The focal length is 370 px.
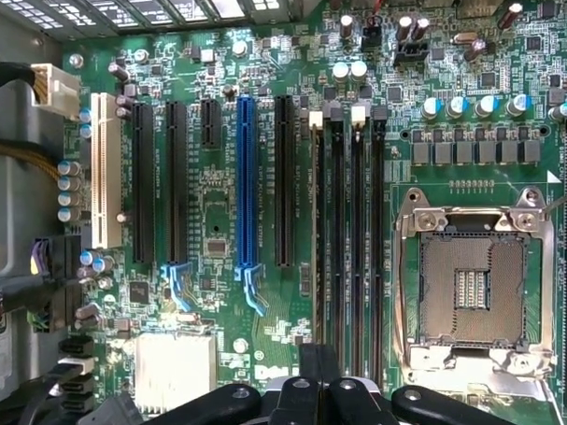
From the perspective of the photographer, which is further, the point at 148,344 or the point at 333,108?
the point at 148,344

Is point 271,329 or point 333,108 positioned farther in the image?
point 271,329

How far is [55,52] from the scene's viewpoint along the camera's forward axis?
0.729 ft

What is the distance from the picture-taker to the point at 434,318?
0.19 metres

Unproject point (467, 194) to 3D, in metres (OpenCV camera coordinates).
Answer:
(0.095, -0.009, 0.187)

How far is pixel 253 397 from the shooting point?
90 mm

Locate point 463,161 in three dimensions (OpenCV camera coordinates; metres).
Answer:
(0.089, -0.025, 0.180)

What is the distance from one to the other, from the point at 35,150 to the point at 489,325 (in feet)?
0.86

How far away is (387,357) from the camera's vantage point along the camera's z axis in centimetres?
19.2

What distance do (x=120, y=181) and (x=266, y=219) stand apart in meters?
0.09

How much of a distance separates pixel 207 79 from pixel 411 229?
13.8 cm

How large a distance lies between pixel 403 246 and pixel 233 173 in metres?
0.10

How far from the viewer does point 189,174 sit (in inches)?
8.30

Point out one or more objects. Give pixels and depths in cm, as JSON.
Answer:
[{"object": "open socket", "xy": [474, 287], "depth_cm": 18.6}, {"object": "board", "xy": [213, 203], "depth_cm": 20.9}]

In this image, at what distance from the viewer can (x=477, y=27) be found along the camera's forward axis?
0.608 feet

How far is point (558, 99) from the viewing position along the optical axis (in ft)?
0.58

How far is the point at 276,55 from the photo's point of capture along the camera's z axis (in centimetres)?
20.2

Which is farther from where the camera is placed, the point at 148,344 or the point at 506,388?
the point at 148,344
